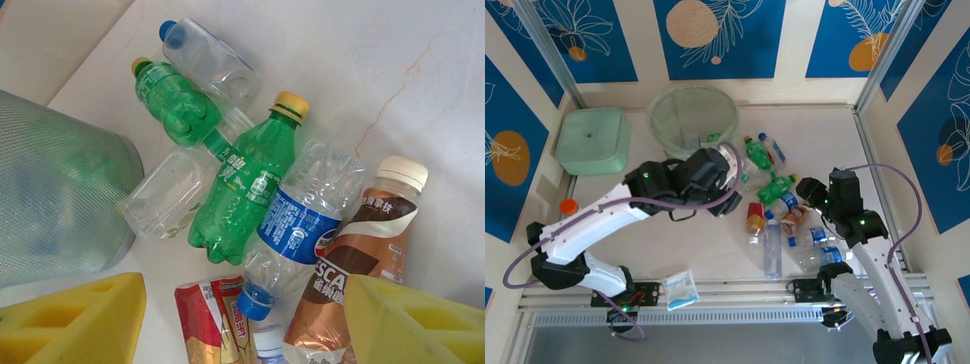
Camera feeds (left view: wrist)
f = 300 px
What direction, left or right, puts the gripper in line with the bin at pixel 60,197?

left

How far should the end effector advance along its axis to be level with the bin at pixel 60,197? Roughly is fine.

20 centimetres

